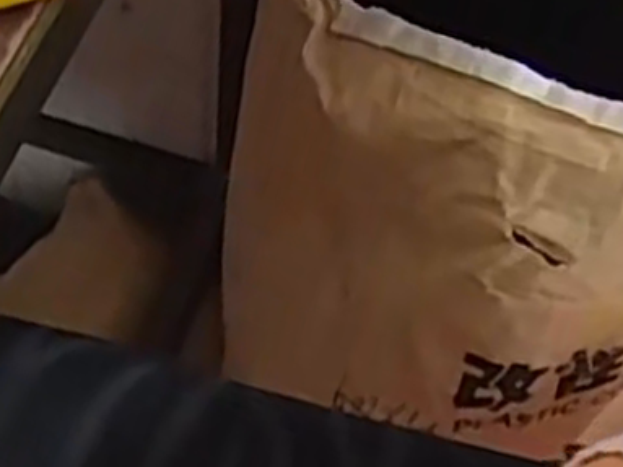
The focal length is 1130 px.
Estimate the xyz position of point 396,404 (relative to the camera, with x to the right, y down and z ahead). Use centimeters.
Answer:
(5.5, 11.2, 75.3)

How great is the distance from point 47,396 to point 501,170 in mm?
294

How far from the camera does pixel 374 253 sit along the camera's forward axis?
2.352 ft

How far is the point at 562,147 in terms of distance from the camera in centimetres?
58.3

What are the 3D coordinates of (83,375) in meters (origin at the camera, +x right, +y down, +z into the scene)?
(-0.083, 0.052, 0.412)

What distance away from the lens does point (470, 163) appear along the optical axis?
616 millimetres

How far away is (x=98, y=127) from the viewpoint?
1.025 m

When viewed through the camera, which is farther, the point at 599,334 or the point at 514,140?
the point at 599,334

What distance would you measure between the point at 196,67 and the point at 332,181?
26.8 centimetres

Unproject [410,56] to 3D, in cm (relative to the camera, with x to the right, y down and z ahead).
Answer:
(5.4, -9.7, 62.2)

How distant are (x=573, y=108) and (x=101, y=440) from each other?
0.304 meters

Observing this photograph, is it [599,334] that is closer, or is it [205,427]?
[205,427]

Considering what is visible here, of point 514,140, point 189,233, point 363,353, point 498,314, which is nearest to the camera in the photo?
point 514,140

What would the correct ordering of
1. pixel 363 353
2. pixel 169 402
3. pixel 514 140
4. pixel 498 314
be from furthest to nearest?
pixel 363 353 → pixel 498 314 → pixel 514 140 → pixel 169 402

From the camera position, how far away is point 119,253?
105.4 cm

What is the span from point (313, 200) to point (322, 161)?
3.4cm

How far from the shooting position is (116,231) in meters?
1.052

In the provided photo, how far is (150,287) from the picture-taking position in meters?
1.054

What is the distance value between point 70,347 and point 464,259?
0.300 m

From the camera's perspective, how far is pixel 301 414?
0.454 metres

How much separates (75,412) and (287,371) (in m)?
0.423

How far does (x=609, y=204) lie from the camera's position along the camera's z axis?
0.597 m
